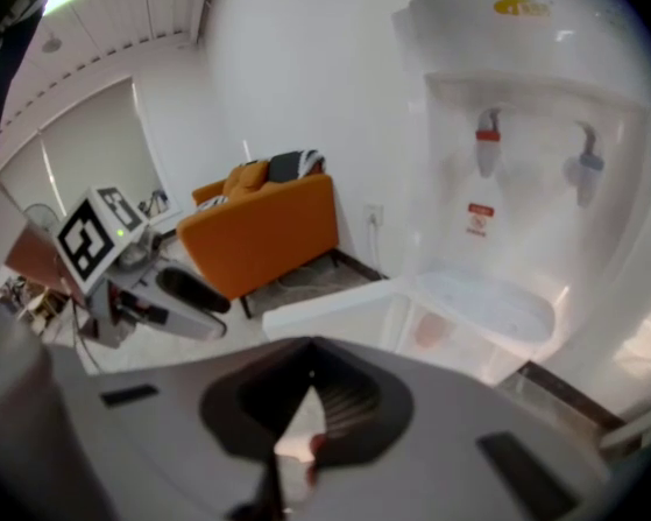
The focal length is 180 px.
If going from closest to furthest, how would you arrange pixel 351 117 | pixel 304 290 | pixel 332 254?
pixel 351 117, pixel 304 290, pixel 332 254

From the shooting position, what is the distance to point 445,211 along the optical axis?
0.729 feet

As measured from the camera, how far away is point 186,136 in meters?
1.674

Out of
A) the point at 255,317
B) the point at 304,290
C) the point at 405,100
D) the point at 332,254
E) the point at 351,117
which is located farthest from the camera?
the point at 332,254

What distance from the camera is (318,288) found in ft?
3.070

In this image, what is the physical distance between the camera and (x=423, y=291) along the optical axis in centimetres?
28.1

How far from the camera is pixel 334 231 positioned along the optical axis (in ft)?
3.047

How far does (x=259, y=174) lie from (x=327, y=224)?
646mm

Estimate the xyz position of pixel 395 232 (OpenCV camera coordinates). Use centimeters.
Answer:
(26.7, -10.5, 64.4)

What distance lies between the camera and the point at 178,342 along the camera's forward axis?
69.8cm

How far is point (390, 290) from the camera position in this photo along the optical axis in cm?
34.6

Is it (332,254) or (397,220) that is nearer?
(397,220)

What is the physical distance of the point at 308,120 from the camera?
2.258 ft

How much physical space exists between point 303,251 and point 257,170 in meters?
0.704

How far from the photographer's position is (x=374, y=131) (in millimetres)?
493

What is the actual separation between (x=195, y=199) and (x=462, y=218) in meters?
2.311

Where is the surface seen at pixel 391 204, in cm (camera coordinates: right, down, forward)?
(24.1, -19.9, 59.6)

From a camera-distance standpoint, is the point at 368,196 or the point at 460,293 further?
the point at 368,196

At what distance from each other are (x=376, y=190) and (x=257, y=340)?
0.792 meters

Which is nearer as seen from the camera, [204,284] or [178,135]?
[204,284]

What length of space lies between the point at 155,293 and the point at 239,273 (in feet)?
1.982

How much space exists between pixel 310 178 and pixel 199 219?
479 mm

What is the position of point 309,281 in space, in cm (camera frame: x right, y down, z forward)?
(-9.2, 12.0, 98.8)
